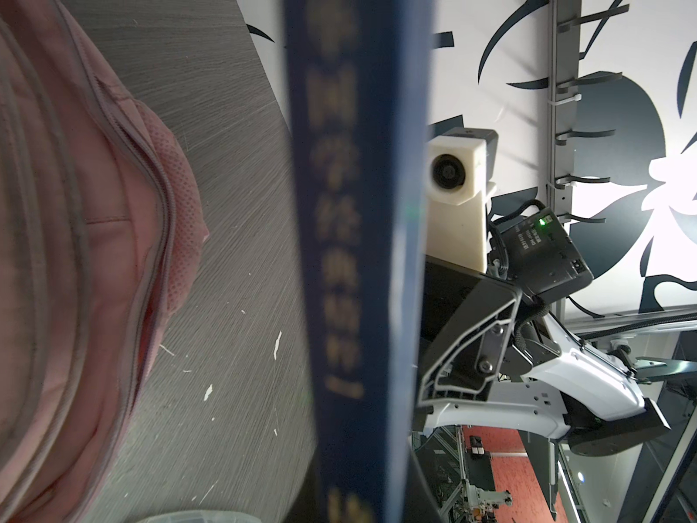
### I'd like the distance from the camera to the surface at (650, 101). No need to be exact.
44 centimetres

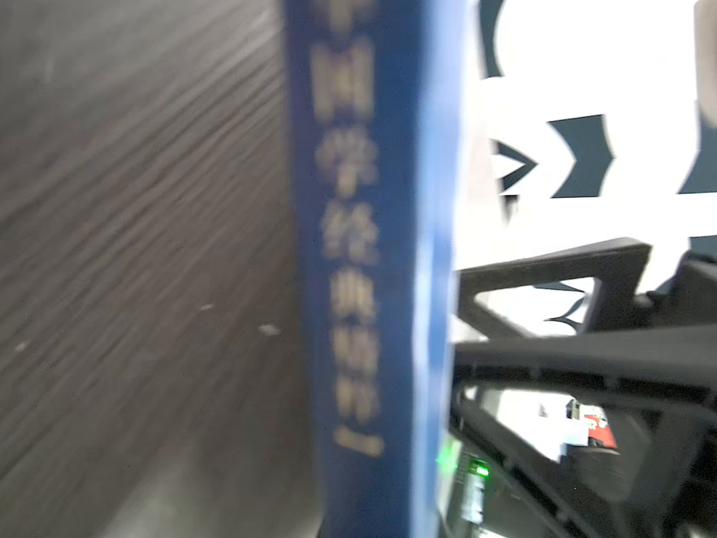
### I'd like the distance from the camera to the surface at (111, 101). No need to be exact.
8 centimetres

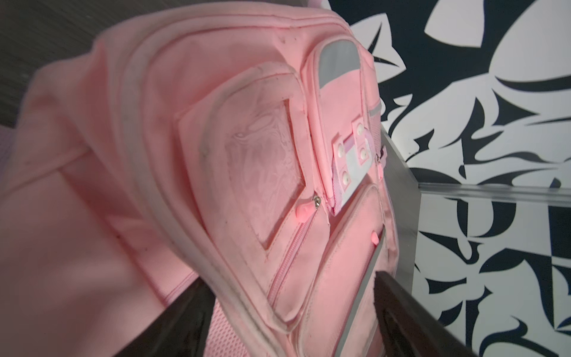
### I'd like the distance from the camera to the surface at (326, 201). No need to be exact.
20 centimetres

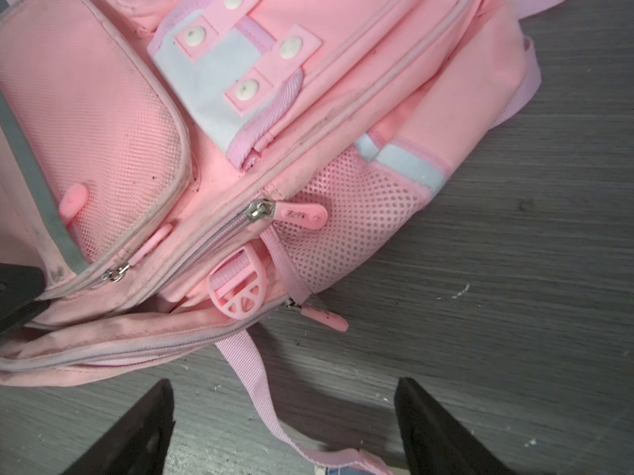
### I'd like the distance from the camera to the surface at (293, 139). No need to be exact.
13 centimetres

